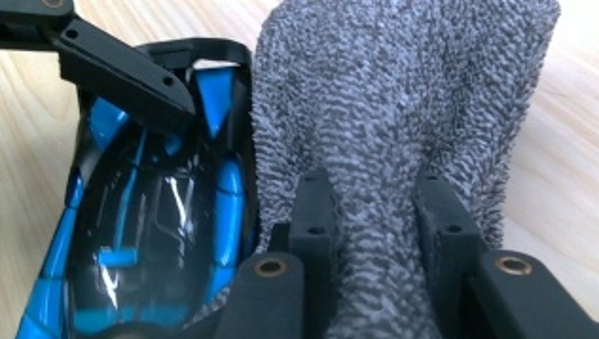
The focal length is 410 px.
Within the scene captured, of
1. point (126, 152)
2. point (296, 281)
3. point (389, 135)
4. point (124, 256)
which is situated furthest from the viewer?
point (126, 152)

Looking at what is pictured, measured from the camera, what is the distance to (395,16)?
9.1 cm

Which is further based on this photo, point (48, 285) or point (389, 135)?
point (48, 285)

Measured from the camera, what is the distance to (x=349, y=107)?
0.086 metres

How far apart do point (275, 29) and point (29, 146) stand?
143mm

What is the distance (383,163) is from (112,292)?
8.6 cm

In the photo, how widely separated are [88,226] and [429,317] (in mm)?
105

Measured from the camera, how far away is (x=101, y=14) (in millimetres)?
240

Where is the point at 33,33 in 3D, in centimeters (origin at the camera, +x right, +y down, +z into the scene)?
(-7.1, -3.7, 11.7)

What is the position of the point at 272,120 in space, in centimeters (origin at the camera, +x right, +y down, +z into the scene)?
(-0.7, -1.2, 10.4)

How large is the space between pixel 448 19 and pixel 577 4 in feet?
0.481

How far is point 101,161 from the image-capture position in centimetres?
14.4

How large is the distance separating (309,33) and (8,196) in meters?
0.152

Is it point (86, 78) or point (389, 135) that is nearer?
point (389, 135)

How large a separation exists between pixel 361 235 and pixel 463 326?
0.024 meters

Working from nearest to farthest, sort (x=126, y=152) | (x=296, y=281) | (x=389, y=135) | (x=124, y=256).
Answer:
(x=296, y=281) < (x=389, y=135) < (x=124, y=256) < (x=126, y=152)

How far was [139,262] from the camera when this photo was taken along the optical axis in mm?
119

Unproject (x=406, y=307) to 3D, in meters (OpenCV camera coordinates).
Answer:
(0.018, 0.024, 0.068)

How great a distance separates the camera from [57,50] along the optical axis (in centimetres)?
11.9

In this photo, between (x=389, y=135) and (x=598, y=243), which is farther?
(x=598, y=243)

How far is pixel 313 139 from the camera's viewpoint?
9.2 cm

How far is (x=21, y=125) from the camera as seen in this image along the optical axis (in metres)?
0.202

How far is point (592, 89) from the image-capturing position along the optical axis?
0.161 m
